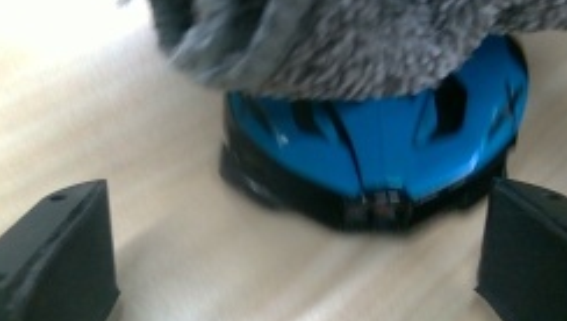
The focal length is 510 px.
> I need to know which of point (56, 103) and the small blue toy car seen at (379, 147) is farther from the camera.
point (56, 103)
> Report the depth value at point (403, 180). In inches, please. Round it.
4 inches
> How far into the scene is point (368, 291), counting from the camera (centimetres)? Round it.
11 centimetres
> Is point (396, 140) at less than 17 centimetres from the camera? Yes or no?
yes
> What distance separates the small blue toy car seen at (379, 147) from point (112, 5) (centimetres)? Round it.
9 centimetres
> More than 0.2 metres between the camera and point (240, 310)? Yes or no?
no
